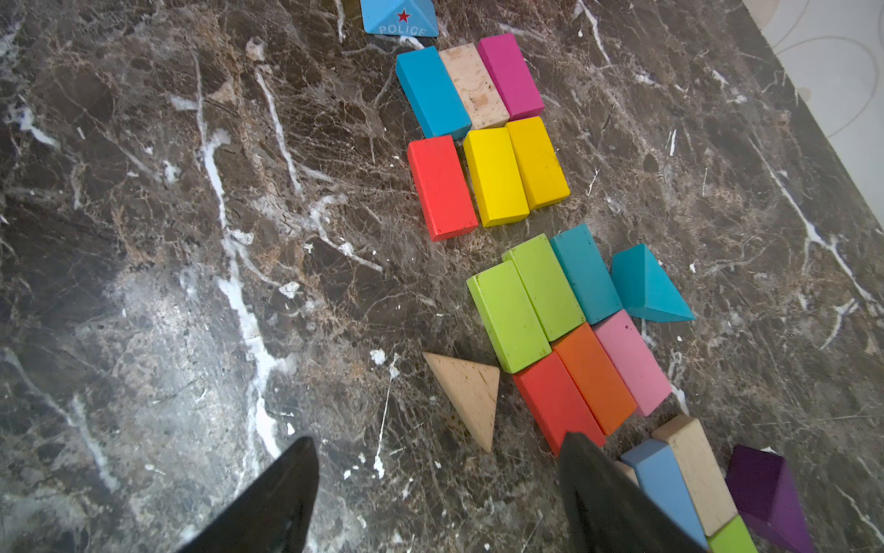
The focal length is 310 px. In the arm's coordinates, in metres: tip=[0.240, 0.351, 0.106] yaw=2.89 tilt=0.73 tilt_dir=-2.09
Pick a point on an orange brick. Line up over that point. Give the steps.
Orange brick: pixel (606, 394)
Where the gripper would land: (406, 404)
Error right in the picture ~ 0.124 m
Error up in the picture ~ 0.005 m
Picture right, in the arm's axes = (cos(yaw), sin(yaw)) = (cos(2.89), sin(2.89)) = (-0.969, 0.249)
Picture up, in the arm's axes = (-sin(yaw), cos(yaw)) = (-0.249, -0.969)
Move = error right * picture right + error up * picture up = 0.124 * (-0.969, 0.249) + 0.005 * (-0.249, -0.969) = (-0.121, 0.026) m
Goal = tip + move = (0.240, 0.351) + (-0.121, 0.026) = (0.119, 0.377) m
Distance to move = sqrt((-0.121)**2 + 0.026**2) = 0.124 m
Lined up before the move (within 0.02 m)? 0.124 >= 0.02, so no
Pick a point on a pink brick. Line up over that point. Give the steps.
Pink brick: pixel (621, 340)
Where the gripper would land: (406, 404)
Error right in the picture ~ 0.139 m
Error up in the picture ~ 0.037 m
Picture right, in the arm's axes = (cos(yaw), sin(yaw)) = (cos(2.89), sin(2.89)) = (-0.969, 0.249)
Picture up, in the arm's axes = (-sin(yaw), cos(yaw)) = (-0.249, -0.969)
Move = error right * picture right + error up * picture up = 0.139 * (-0.969, 0.249) + 0.037 * (-0.249, -0.969) = (-0.144, -0.001) m
Goal = tip + move = (0.240, 0.351) + (-0.144, -0.001) = (0.096, 0.350) m
Distance to move = sqrt((-0.144)**2 + (-0.001)**2) = 0.144 m
Lined up before the move (within 0.02 m)? 0.144 >= 0.02, so no
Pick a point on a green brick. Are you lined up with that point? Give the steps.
Green brick: pixel (502, 300)
Where the gripper would land: (406, 404)
Error right in the picture ~ 0.055 m
Error up in the picture ~ 0.058 m
Picture right, in the arm's axes = (cos(yaw), sin(yaw)) = (cos(2.89), sin(2.89)) = (-0.969, 0.249)
Picture up, in the arm's axes = (-sin(yaw), cos(yaw)) = (-0.249, -0.969)
Move = error right * picture right + error up * picture up = 0.055 * (-0.969, 0.249) + 0.058 * (-0.249, -0.969) = (-0.068, -0.043) m
Goal = tip + move = (0.240, 0.351) + (-0.068, -0.043) = (0.172, 0.308) m
Distance to move = sqrt((-0.068)**2 + (-0.043)**2) = 0.080 m
Lined up (within 0.02 m)? 0.080 >= 0.02, so no
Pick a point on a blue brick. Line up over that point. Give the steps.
Blue brick: pixel (443, 118)
Where the gripper would land: (406, 404)
Error right in the picture ~ 0.017 m
Error up in the picture ~ 0.172 m
Picture right, in the arm's axes = (cos(yaw), sin(yaw)) = (cos(2.89), sin(2.89)) = (-0.969, 0.249)
Picture up, in the arm's axes = (-sin(yaw), cos(yaw)) = (-0.249, -0.969)
Move = error right * picture right + error up * picture up = 0.017 * (-0.969, 0.249) + 0.172 * (-0.249, -0.969) = (-0.059, -0.162) m
Goal = tip + move = (0.240, 0.351) + (-0.059, -0.162) = (0.181, 0.189) m
Distance to move = sqrt((-0.059)**2 + (-0.162)**2) = 0.172 m
Lined up before the move (within 0.02 m)? 0.172 >= 0.02, so no
